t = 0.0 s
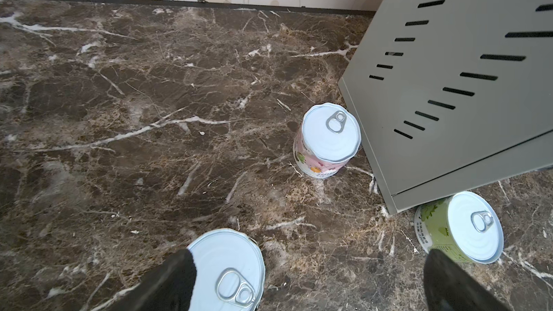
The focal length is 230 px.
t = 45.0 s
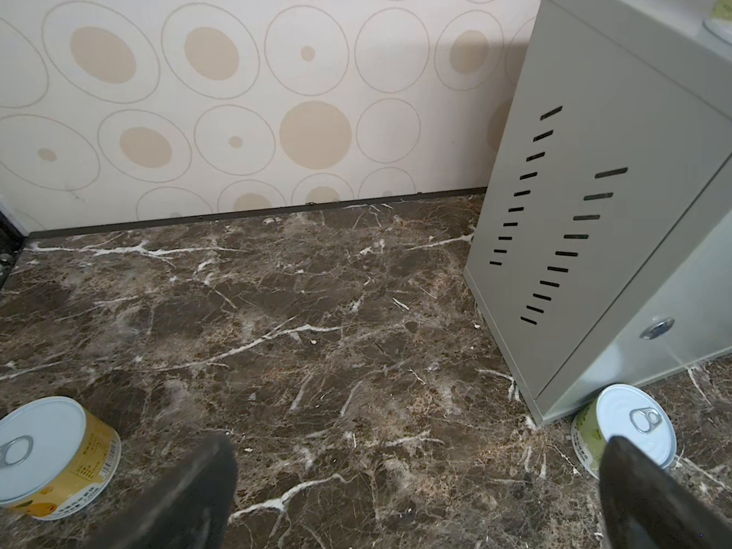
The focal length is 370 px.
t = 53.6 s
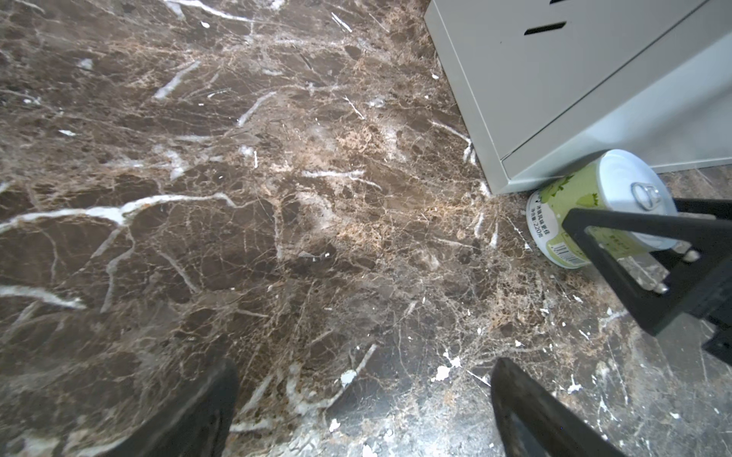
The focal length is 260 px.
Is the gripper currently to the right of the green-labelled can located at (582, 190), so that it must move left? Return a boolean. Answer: false
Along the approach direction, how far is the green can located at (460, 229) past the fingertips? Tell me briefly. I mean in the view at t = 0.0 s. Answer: Estimated 127mm.
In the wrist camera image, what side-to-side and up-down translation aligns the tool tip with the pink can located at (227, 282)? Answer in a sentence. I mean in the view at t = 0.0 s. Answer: You'd go 66mm left and 105mm down.
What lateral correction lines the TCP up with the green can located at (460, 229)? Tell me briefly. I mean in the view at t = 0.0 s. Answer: Roughly 177mm right.
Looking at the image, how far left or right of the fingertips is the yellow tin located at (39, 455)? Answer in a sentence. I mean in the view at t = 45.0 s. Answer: I'd say 298mm left.
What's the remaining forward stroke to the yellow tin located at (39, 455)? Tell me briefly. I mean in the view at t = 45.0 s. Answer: Around 135mm to go.
